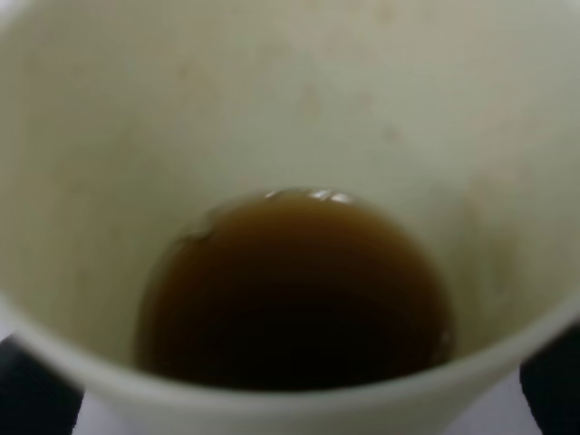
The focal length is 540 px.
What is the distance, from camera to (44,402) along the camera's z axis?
0.336ft

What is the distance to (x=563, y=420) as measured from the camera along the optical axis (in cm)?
10.7

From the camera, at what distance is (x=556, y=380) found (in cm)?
10.8

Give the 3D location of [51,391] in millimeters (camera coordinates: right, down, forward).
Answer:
(-45, 32, 105)

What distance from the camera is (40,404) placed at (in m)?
0.10

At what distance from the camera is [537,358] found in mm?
115

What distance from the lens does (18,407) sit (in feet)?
0.31

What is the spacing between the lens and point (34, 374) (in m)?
0.10

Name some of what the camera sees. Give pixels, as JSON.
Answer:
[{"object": "beverage", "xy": [294, 285]}]

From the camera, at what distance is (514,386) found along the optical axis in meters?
0.15
